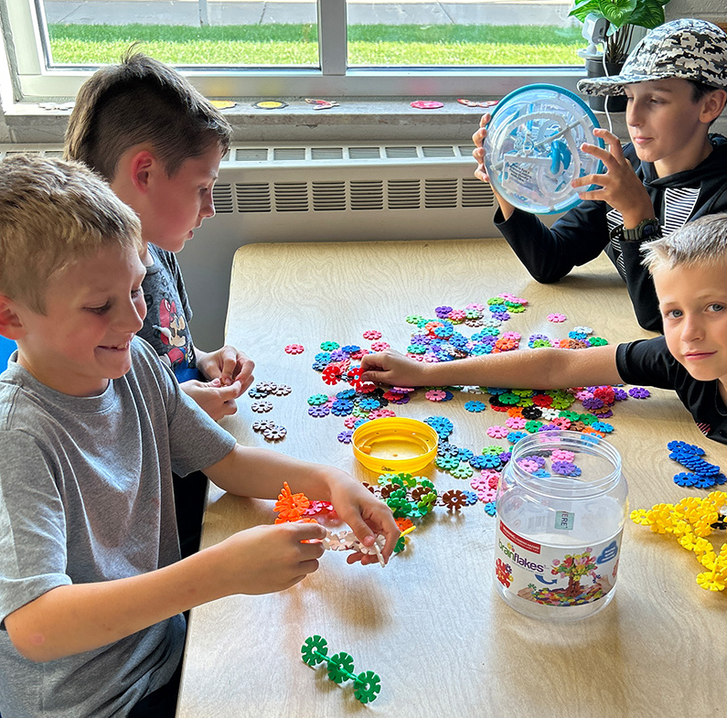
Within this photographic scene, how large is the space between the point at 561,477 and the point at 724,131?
5.54ft

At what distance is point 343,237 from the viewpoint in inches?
94.9

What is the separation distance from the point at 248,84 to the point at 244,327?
3.78ft

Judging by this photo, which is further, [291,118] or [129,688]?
[291,118]

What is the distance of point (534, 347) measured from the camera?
1.67 meters

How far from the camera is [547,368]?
152cm

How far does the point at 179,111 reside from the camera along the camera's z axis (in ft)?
4.95

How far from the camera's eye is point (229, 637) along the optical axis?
3.23 feet

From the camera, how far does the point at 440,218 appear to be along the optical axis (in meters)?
2.39

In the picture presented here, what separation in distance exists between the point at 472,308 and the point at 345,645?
1019 millimetres

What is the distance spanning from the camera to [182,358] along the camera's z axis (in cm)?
164

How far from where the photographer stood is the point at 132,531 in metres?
1.16

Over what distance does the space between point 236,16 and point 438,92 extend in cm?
64

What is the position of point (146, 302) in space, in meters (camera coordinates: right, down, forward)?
(-0.37, -0.10, 1.56)

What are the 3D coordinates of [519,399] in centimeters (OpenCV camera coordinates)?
(27, 7, 149)

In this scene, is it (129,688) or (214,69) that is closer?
(129,688)

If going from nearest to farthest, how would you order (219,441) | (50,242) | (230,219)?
(50,242)
(219,441)
(230,219)

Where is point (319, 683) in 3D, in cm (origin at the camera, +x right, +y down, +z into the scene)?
(-5, 34, 92)

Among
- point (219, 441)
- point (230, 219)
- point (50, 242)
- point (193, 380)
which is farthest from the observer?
point (230, 219)

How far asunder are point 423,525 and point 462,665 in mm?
269

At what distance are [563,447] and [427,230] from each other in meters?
1.29

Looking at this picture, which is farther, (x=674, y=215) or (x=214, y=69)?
(x=214, y=69)

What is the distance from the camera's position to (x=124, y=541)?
114 centimetres
